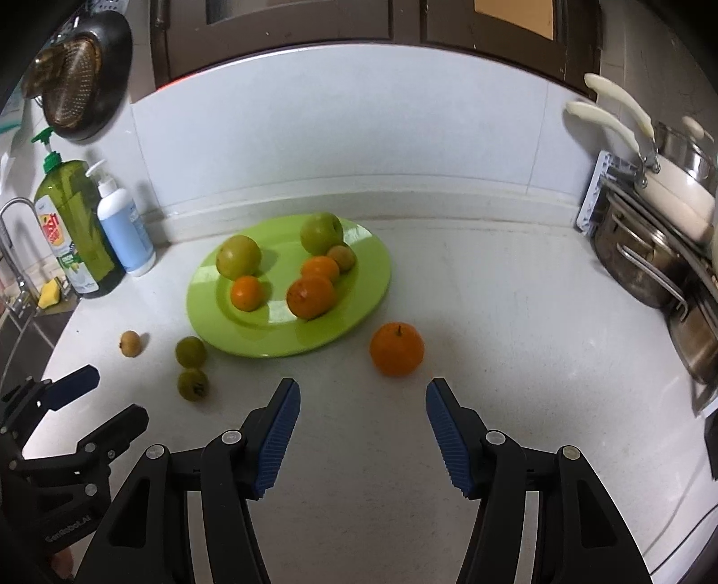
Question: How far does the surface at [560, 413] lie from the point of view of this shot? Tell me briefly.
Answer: Relative to the camera, the surface at [560, 413] sits at a depth of 18.0 centimeters.

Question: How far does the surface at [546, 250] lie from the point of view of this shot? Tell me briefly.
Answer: Relative to the camera, the surface at [546, 250] sits at a depth of 34.0 centimeters.

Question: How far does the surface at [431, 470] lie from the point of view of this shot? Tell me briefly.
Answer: Relative to the camera, the surface at [431, 470] sits at a depth of 16.3 centimeters.

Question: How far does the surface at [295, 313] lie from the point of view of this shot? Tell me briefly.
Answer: Relative to the camera, the surface at [295, 313] sits at a depth of 23.0 centimeters.

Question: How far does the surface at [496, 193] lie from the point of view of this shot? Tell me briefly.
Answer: Relative to the camera, the surface at [496, 193] sits at a depth of 35.9 centimeters.

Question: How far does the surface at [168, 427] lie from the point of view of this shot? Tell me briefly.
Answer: Relative to the camera, the surface at [168, 427] sits at a depth of 17.6 centimeters.

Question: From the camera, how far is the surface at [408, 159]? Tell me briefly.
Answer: From the lens, the surface at [408, 159] is about 33.1 centimeters away.

